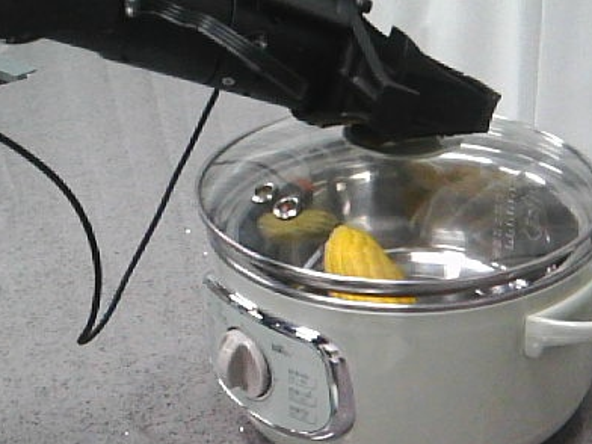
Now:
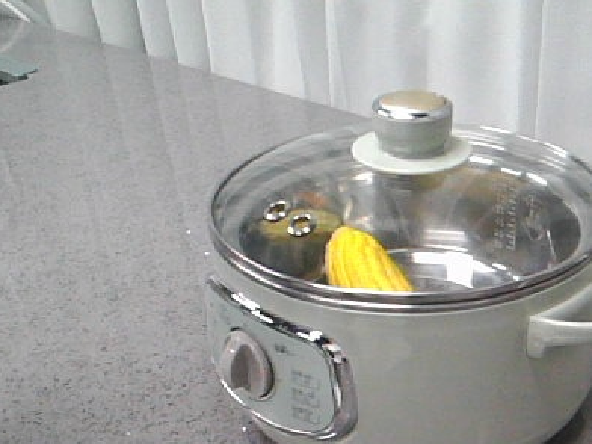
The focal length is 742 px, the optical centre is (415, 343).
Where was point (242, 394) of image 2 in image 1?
[239, 394]
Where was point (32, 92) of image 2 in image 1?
[31, 92]
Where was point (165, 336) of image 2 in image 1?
[163, 335]
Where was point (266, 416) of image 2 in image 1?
[264, 415]
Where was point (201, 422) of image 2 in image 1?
[200, 422]
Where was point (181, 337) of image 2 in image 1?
[180, 337]
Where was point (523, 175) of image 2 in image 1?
[521, 174]
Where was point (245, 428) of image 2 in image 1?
[243, 428]
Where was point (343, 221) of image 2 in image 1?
[341, 220]
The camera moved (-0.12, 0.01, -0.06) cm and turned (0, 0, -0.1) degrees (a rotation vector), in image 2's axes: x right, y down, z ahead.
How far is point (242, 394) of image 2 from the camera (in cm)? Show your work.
In image 1: (239, 394)
Lens distortion: small
Without the rotation = (239, 394) rotated by (0, 0, 0.1) degrees = (239, 394)
Disparity in x = 239 - 242 = -3 px, too small to triangulate
Estimated depth ~ 41.9 cm
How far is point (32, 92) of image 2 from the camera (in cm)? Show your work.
In image 1: (31, 92)
Lens distortion: small
Without the rotation = (31, 92) rotated by (0, 0, 0.1) degrees = (31, 91)
Disparity in x = 31 - 32 = -1 px, too small to triangulate
Estimated depth ~ 105.3 cm
